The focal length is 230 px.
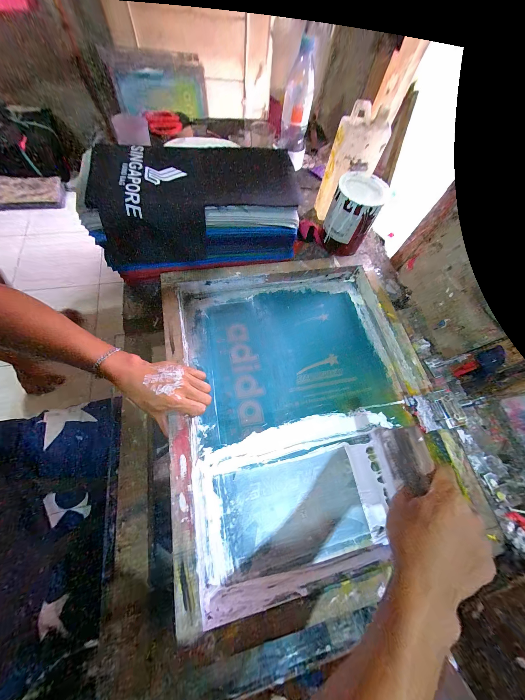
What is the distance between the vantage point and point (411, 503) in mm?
243

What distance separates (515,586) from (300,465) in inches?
13.81

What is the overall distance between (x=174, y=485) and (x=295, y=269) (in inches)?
17.48

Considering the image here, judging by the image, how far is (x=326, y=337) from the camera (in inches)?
18.99

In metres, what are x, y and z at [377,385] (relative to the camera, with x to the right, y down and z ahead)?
(0.225, 0.069, 0.443)

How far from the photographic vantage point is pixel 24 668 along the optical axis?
0.879 ft

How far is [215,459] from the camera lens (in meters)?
0.368

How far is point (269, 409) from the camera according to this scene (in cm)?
40.9

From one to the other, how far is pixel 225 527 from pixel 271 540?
2.79 inches

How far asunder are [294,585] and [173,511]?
0.193 metres

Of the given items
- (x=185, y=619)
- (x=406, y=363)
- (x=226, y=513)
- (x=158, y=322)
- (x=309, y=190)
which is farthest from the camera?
(x=309, y=190)

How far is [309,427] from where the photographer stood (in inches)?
15.77

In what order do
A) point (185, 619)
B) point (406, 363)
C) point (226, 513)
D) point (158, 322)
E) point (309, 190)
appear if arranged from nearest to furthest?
point (185, 619)
point (226, 513)
point (406, 363)
point (158, 322)
point (309, 190)

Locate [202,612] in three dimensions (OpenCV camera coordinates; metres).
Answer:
(-0.071, 0.315, 0.271)

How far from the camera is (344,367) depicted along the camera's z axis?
17.89 inches

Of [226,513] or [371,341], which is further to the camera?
[371,341]

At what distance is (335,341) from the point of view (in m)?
0.479

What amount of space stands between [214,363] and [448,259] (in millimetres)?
556

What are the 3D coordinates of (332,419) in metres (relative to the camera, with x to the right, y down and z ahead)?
(0.127, 0.126, 0.411)

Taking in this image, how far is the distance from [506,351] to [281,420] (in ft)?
1.438

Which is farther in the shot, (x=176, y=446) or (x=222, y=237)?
(x=222, y=237)

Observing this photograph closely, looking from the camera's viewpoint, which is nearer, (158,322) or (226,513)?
(226,513)

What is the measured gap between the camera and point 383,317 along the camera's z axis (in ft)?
1.529
